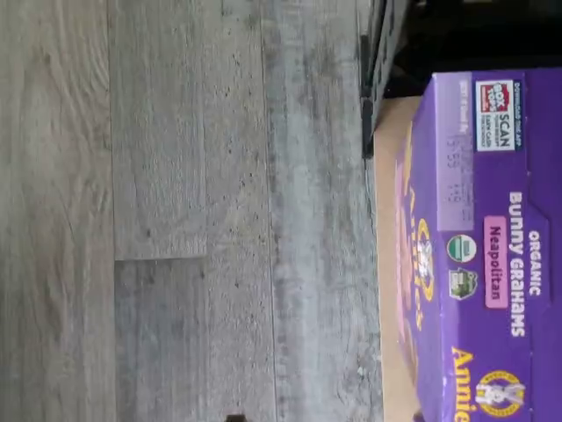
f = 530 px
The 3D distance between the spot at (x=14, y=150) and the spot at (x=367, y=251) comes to 0.34 meters.
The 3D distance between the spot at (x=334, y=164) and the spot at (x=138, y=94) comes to 0.19 meters.
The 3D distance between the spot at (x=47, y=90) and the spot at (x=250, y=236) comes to 0.23 meters.
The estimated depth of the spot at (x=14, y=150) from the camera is 0.49 meters.
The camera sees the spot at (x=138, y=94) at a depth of 0.49 meters.
